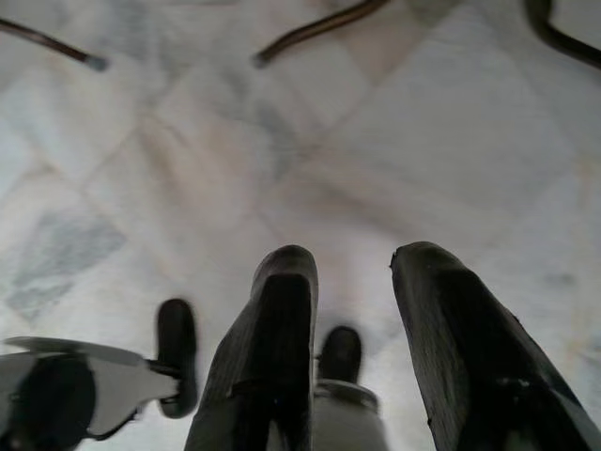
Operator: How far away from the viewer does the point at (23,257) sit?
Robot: ~709mm
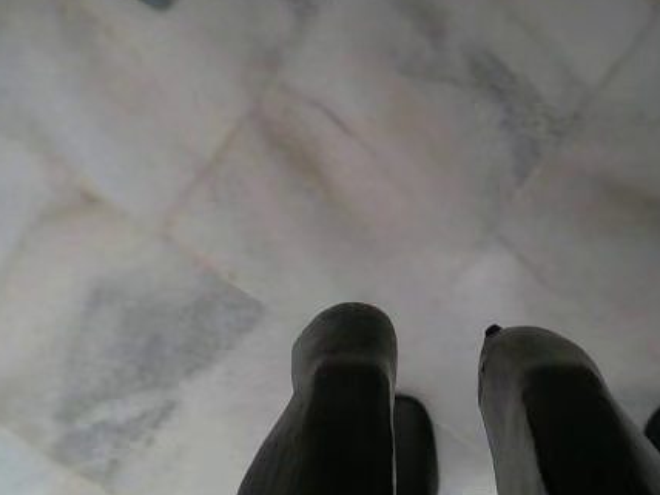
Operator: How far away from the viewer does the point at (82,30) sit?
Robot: ~689mm
